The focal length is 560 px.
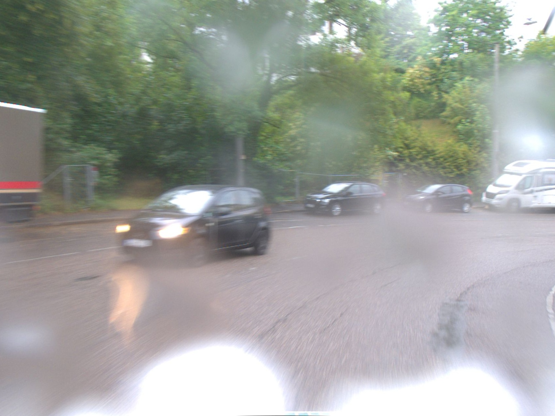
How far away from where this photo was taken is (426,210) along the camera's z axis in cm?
2852

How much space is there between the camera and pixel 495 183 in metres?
31.6

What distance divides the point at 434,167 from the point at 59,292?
95.6 feet

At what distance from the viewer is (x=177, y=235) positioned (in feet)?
34.8

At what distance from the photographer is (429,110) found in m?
50.2

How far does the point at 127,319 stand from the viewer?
649 centimetres

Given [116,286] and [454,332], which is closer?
[454,332]

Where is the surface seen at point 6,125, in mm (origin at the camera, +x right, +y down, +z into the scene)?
(-6013, -1746, 12462)

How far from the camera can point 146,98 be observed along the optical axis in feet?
89.7

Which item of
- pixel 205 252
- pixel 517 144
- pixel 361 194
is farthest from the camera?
pixel 517 144

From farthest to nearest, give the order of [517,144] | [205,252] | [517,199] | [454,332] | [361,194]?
1. [517,144]
2. [517,199]
3. [361,194]
4. [205,252]
5. [454,332]

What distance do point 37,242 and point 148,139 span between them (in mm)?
16011

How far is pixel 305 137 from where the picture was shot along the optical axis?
33.0m

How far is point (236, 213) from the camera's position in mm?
12039

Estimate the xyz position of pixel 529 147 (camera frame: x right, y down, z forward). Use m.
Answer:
(16.46, -3.75, 36.41)

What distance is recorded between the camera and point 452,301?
8900mm

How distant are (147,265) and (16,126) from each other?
4890mm

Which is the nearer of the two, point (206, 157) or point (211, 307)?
point (211, 307)

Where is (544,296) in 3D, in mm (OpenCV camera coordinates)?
(4769, 1513, 9982)

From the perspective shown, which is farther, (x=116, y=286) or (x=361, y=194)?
(x=361, y=194)

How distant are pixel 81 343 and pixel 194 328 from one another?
1189mm

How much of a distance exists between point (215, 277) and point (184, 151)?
57.9ft

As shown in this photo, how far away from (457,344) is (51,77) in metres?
13.7
